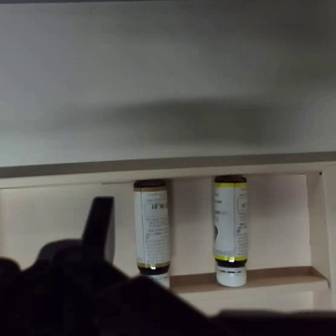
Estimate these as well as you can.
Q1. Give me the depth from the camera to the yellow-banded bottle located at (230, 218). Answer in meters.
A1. approximately 0.320 m

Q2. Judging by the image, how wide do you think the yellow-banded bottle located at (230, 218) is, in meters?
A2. approximately 0.024 m

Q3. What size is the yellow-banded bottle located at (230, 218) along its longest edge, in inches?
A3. approximately 3.2 in

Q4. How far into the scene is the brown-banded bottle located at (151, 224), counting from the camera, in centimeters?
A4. approximately 30.8 cm

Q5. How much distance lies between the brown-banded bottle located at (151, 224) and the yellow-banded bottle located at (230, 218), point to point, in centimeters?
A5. approximately 5.8 cm

